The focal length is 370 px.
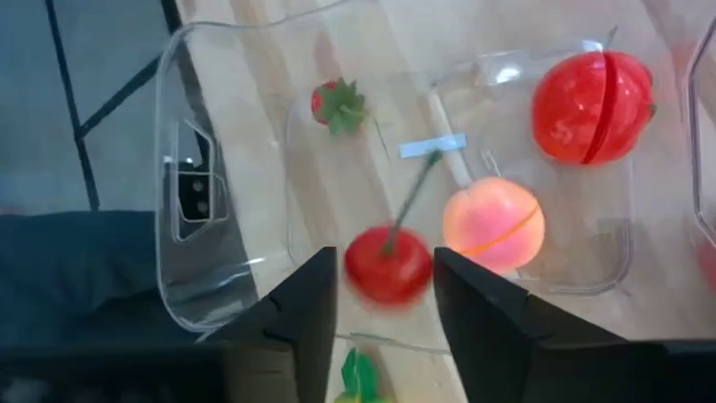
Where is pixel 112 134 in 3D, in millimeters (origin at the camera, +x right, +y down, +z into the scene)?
(-1196, -329, 1802)

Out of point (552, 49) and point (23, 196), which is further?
point (23, 196)

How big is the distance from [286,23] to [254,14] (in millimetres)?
38

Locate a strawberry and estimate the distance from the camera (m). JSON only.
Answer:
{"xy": [339, 104], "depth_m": 0.256}

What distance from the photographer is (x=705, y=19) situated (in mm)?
185

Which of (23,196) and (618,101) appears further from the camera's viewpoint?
(23,196)

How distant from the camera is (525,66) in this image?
0.731ft

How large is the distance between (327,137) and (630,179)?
0.196 m

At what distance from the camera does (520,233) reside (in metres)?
0.184

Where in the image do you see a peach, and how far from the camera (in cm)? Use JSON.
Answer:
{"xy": [495, 227], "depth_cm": 18.8}

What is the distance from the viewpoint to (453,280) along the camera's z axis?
0.291 feet

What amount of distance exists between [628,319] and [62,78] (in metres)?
2.654

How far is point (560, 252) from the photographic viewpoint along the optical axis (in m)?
0.214

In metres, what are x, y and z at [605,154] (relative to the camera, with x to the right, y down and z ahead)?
(0.114, -0.022, 0.169)

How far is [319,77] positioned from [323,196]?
0.094 metres

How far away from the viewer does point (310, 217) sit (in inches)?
11.56

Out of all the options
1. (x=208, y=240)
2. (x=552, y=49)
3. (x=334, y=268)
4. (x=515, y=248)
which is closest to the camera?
(x=334, y=268)

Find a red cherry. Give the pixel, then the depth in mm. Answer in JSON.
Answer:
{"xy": [386, 266], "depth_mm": 98}

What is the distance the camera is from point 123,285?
0.663m

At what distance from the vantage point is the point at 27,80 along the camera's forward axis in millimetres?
2202

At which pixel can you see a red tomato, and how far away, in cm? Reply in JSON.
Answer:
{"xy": [592, 105], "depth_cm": 16.0}
